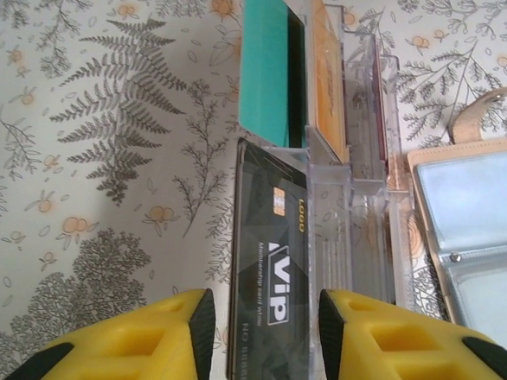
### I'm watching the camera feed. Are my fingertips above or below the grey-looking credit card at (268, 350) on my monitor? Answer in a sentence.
In the picture, the fingertips are above the grey-looking credit card at (268, 350).

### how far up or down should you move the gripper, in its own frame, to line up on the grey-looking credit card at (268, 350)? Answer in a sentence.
The up/down offset of the grey-looking credit card at (268, 350) from the tool axis, in the end effector's frame, is 1.4in down.

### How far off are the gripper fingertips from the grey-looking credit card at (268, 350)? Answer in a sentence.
The fingertips are 1.4in from the grey-looking credit card at (268, 350).

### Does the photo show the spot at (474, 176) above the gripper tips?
Yes.

